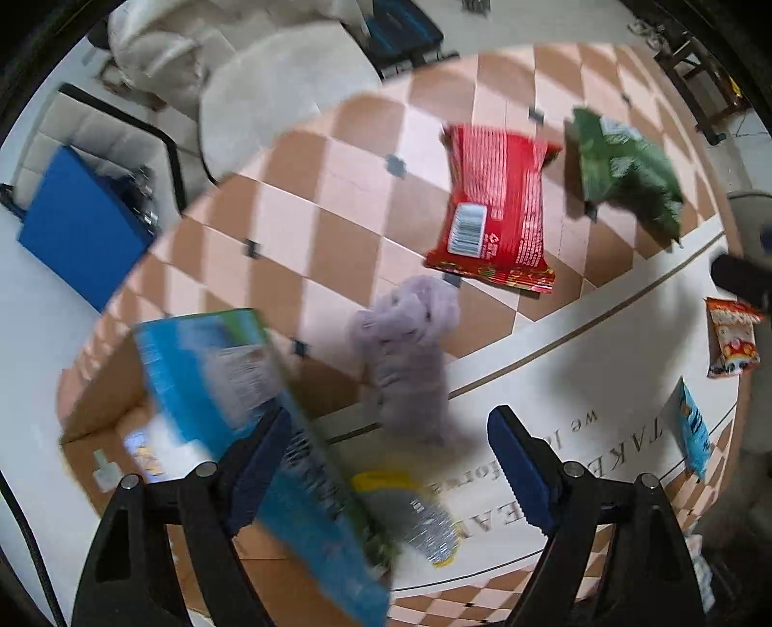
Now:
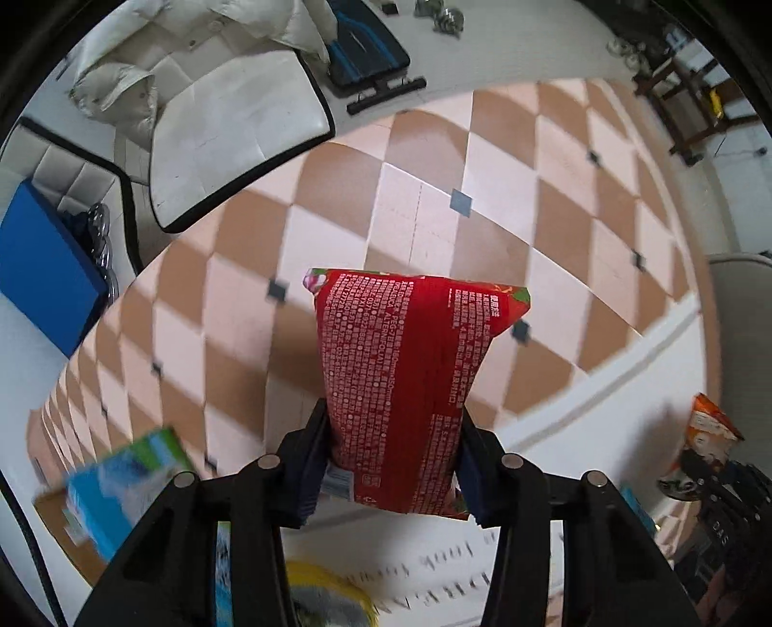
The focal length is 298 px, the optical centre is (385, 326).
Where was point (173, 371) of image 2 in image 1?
[270, 253]
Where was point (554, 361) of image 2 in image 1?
[619, 243]
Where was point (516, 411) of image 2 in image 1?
[596, 285]
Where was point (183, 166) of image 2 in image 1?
[238, 124]
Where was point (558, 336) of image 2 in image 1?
[619, 223]
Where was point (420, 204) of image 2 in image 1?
[506, 114]
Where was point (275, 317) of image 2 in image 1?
[392, 189]
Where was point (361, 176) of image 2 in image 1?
[459, 92]
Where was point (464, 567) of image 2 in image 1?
hidden
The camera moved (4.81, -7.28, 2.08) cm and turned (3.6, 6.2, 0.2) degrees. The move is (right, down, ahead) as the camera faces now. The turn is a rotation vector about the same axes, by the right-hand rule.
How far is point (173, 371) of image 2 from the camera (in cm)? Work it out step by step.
In image 1: (270, 253)
Lens distortion: too large to triangulate
Depth by eye ≈ 17.0 cm
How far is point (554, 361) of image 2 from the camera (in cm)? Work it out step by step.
In image 1: (619, 243)
Lens distortion: too large to triangulate
Depth by eye ≈ 16.4 cm
